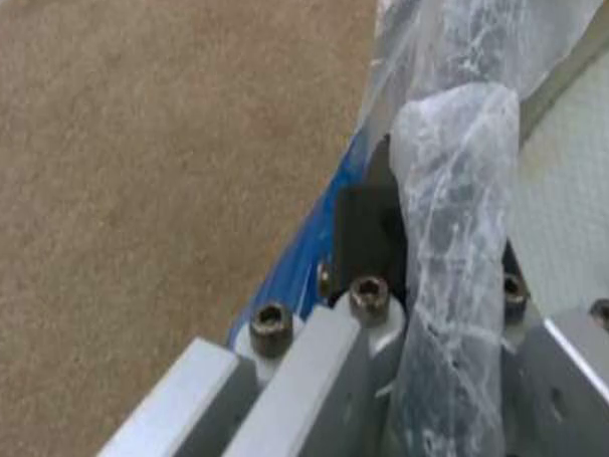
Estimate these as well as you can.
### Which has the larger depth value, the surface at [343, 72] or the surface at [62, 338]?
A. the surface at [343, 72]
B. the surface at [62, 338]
A.

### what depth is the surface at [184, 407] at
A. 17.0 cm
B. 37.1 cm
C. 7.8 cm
C.

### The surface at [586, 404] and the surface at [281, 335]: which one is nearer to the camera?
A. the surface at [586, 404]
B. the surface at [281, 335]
A.

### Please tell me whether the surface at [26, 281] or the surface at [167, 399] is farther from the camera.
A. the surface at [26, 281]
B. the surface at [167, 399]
A.

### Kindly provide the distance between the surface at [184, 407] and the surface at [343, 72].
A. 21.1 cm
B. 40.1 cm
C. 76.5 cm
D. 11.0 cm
B.

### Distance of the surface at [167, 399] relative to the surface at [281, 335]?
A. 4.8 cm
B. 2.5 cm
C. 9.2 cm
B.

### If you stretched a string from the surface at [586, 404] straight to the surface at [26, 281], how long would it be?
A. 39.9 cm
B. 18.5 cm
A.

